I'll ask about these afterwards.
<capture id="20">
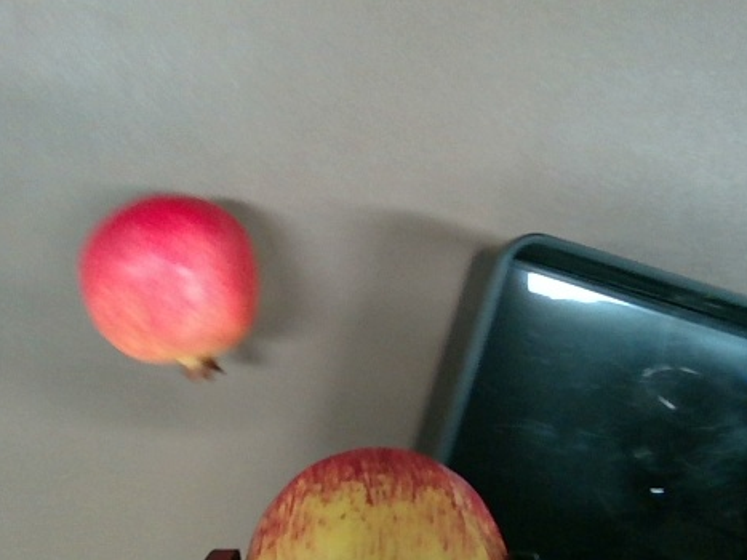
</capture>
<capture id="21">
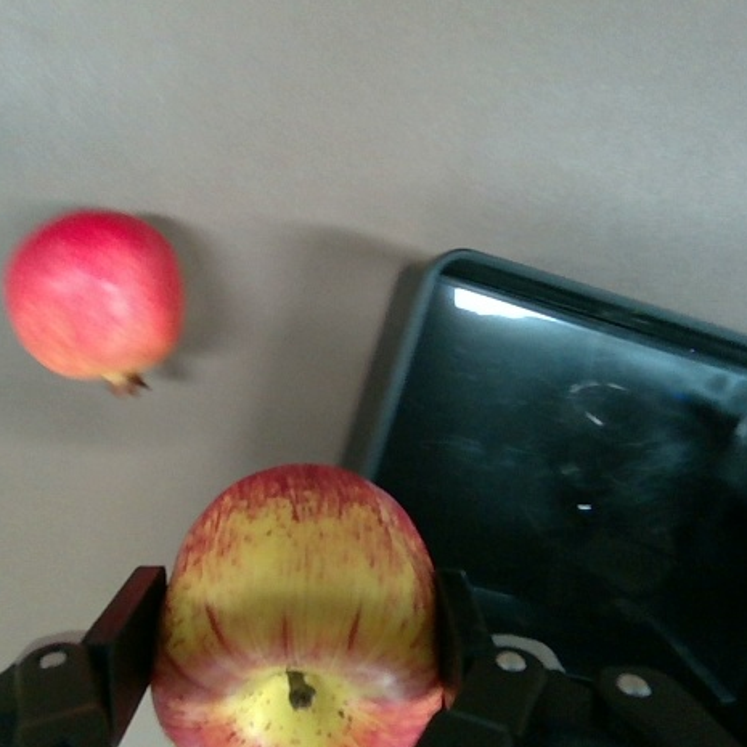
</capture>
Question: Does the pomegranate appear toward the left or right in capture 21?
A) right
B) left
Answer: B

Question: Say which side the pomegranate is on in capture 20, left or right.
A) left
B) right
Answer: A

